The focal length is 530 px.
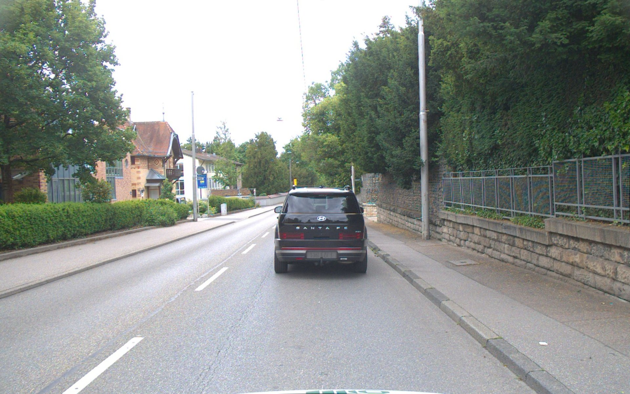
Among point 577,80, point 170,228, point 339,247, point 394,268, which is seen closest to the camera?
point 577,80

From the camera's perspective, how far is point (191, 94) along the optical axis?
1507 inches

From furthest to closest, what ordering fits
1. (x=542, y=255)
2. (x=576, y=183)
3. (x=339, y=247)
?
(x=339, y=247) > (x=542, y=255) > (x=576, y=183)

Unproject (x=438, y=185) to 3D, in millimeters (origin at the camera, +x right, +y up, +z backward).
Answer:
(3758, 259, -16825)

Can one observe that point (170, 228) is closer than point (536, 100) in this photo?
No

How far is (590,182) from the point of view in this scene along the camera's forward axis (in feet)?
25.1

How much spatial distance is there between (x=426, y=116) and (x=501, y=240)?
643cm

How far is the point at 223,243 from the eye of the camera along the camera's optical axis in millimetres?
19508

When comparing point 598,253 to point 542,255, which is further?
point 542,255

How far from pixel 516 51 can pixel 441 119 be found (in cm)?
889

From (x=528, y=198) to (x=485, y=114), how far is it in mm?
2361

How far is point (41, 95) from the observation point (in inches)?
797

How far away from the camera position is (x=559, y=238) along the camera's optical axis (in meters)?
8.29

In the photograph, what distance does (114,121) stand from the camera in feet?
75.9

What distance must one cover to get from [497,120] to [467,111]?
2.10 m

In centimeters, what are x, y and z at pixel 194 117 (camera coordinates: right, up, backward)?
(-916, 531, -3844)

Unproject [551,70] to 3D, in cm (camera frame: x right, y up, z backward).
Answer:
(339, 172, -774)

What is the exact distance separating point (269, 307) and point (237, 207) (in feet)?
183

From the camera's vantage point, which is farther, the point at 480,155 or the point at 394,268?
the point at 480,155

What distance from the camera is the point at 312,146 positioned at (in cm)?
5123

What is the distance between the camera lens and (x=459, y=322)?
648 centimetres

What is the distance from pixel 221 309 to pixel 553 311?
14.3ft

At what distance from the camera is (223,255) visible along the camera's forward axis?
14.8 m
